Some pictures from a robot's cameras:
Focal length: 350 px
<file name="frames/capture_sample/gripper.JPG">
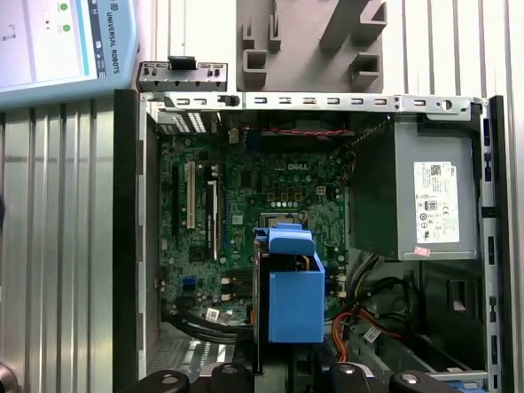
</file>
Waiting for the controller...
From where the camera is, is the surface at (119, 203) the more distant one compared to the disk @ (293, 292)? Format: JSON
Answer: {"value": true}
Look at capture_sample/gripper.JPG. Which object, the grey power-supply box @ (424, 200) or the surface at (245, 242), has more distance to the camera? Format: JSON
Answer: {"value": "surface at (245, 242)"}
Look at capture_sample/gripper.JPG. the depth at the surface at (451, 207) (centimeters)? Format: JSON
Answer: {"value_cm": 33.4}
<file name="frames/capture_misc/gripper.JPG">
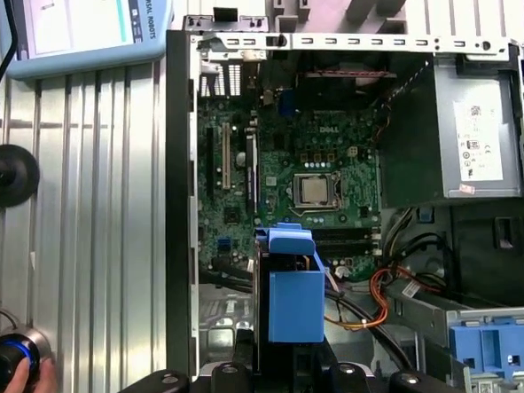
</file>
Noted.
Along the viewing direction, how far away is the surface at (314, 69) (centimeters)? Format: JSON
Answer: {"value_cm": 34.1}
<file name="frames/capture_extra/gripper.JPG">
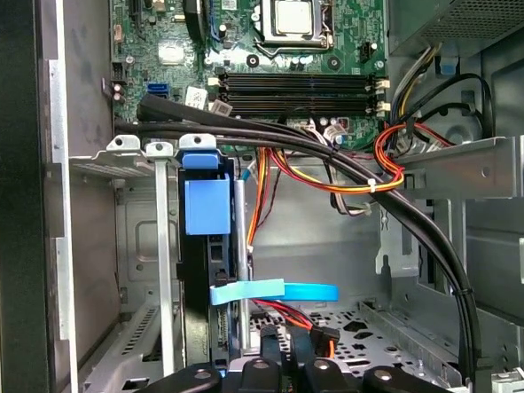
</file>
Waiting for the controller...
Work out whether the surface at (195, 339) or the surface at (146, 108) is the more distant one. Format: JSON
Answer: {"value": "surface at (146, 108)"}
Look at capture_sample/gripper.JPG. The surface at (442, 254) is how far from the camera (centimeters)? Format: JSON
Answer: {"value_cm": 33.1}
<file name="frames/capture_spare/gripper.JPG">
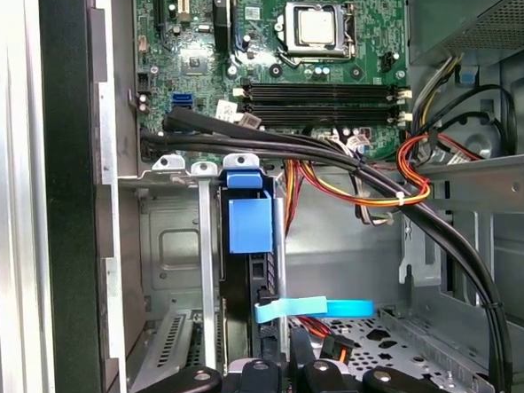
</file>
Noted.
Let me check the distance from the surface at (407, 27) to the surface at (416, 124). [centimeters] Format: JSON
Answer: {"value_cm": 9.6}
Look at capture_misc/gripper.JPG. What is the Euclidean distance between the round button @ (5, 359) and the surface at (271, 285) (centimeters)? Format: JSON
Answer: {"value_cm": 43.9}
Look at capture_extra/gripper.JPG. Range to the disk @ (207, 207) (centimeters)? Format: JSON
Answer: {"value_cm": 16.8}
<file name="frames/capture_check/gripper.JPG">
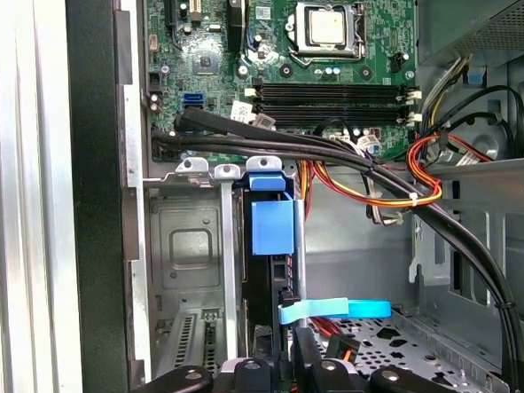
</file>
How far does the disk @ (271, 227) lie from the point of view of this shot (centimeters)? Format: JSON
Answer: {"value_cm": 17.2}
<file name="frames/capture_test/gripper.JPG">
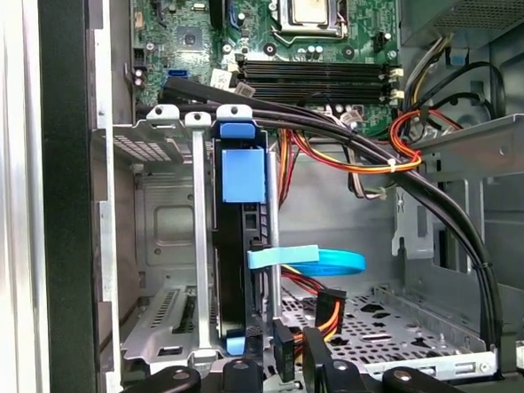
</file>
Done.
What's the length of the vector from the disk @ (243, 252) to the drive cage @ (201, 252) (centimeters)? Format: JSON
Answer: {"value_cm": 2.1}
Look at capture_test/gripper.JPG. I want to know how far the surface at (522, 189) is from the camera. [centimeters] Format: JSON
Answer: {"value_cm": 25.8}
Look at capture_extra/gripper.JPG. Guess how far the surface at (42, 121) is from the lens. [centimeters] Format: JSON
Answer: {"value_cm": 14.7}
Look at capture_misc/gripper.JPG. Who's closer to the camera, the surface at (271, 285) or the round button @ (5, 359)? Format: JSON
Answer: {"value": "surface at (271, 285)"}
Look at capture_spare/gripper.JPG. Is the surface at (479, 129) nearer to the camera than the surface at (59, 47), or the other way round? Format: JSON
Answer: {"value": "surface at (59, 47)"}
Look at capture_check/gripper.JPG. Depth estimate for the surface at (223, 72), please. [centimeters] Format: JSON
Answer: {"value_cm": 31.1}
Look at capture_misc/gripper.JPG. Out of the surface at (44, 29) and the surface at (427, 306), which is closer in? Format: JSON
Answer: {"value": "surface at (427, 306)"}
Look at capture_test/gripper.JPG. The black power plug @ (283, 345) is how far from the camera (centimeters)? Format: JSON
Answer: {"value_cm": 15.4}
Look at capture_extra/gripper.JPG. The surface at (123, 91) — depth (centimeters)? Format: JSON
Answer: {"value_cm": 29.9}
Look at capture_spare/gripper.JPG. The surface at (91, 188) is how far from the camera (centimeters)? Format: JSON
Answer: {"value_cm": 14.7}
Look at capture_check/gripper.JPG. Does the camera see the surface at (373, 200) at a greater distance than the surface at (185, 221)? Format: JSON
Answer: {"value": false}
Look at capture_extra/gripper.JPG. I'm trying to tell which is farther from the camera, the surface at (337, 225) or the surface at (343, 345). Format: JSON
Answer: {"value": "surface at (337, 225)"}
